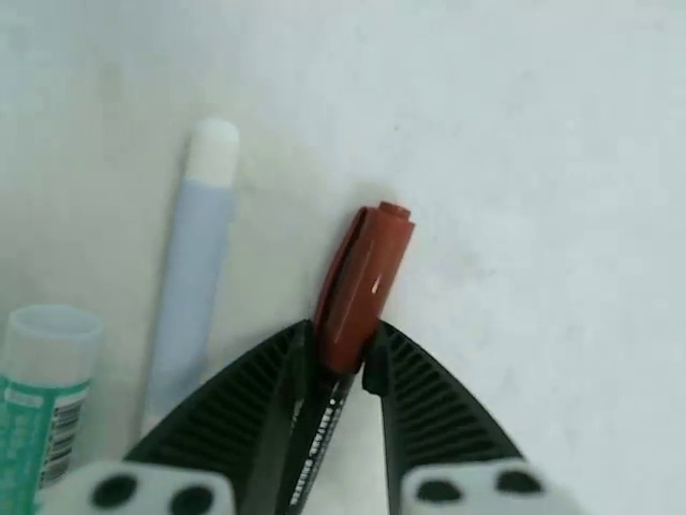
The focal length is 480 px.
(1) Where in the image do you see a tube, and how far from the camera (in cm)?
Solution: (43, 398), 13 centimeters
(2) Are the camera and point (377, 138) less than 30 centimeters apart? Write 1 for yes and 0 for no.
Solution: 1
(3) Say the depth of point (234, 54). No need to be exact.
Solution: 13 centimeters.
